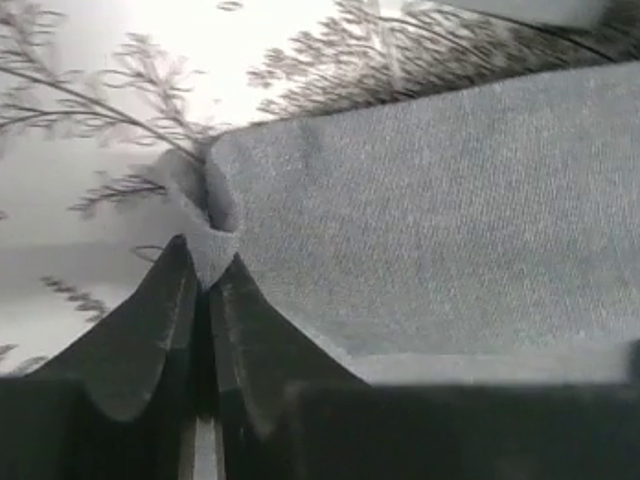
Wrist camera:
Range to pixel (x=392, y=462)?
The camera sees pixel (x=392, y=462) at a depth of 33 mm.
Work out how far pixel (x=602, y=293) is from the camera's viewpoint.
Pixel (x=602, y=293) lies at roughly 157 mm from the camera.
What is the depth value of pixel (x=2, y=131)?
Pixel (x=2, y=131) has a depth from the camera of 120 mm.
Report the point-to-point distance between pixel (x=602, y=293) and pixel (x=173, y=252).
In the real scene, pixel (x=602, y=293) and pixel (x=173, y=252) are separated by 88 mm, point to point.
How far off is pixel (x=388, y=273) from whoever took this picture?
The distance between the lens and pixel (x=388, y=273) is 151 mm.
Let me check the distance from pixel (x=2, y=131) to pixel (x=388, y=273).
The Euclidean distance from pixel (x=2, y=131) to pixel (x=388, y=273) measures 80 mm.
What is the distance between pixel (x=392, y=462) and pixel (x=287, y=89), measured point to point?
The direct distance between pixel (x=392, y=462) and pixel (x=287, y=89) works out to 111 mm.
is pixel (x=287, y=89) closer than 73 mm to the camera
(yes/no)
No
